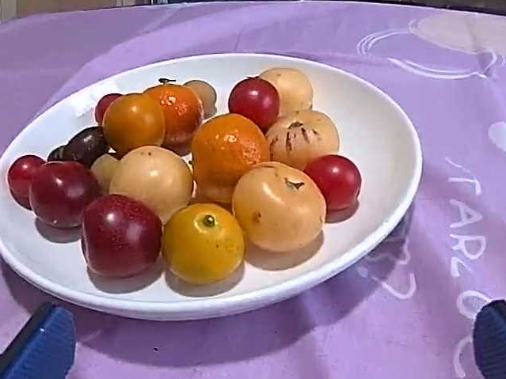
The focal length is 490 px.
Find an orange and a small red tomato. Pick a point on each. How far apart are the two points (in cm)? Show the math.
Orange: pixel (229, 145), depth ~ 25.4 cm
Small red tomato: pixel (332, 180), depth ~ 25.0 cm
Offset in the image plane ~ 5.7 cm
Depth offset = 25.4 - 25.0 = 0.4 cm
Total distance = sqrt(offset in the image plane**2 + depth offset**2) = sqrt(5.7**2 + 0.4**2) = 5.7 cm
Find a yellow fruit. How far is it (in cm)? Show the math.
Pixel: (203, 243)
Edge pixels: (161, 244), (245, 244)
Size in pixels = 245 - 161 = 84 px
Real size ~ 3.8 cm
Distance from the camera = focal length * real size / size in pixels = 490 * 3.8 / 84 = 22.2 cm
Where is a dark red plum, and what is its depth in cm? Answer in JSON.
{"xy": [121, 235], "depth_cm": 21.2}
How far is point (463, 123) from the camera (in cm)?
35.1
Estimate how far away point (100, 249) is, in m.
0.211
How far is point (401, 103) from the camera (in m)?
0.380
